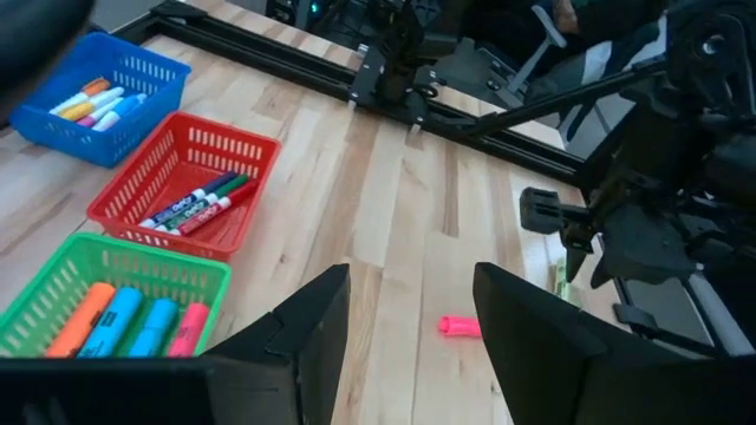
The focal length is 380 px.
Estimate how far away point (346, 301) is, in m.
0.097
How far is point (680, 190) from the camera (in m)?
0.311
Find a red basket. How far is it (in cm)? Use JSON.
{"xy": [195, 148], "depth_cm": 40.5}
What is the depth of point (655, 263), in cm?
30.1
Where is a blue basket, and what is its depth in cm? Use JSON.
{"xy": [103, 57], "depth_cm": 43.9}
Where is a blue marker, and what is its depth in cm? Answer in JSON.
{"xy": [103, 338], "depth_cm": 26.3}
